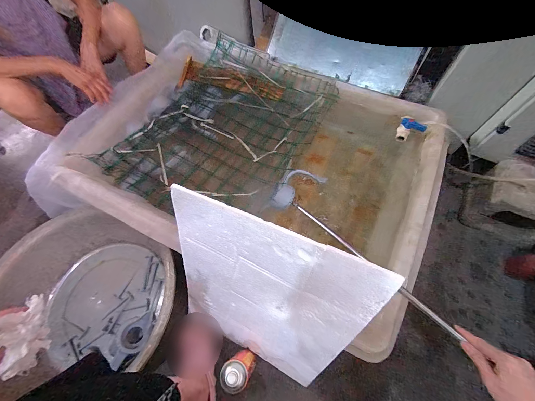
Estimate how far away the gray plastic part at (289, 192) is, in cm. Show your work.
Edge pixels: (271, 205), (317, 175)
Real size ≈ 17.3 cm
Apparent size = √((317 − 271)² + (205 − 175)²) = 55 px
Focal length ≈ 230 px
Distance = focal length × real size ÷ apparent size = 230 × 17.3 ÷ 55 = 72.3 cm
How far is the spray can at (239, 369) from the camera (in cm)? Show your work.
Edge pixels: (247, 349), (226, 393)
Real size ≈ 12.6 cm
Apparent size = √((247 − 226)² + (393 − 349)²) = 49 px
Distance = focal length × real size ÷ apparent size = 230 × 12.6 ÷ 49 = 59.1 cm
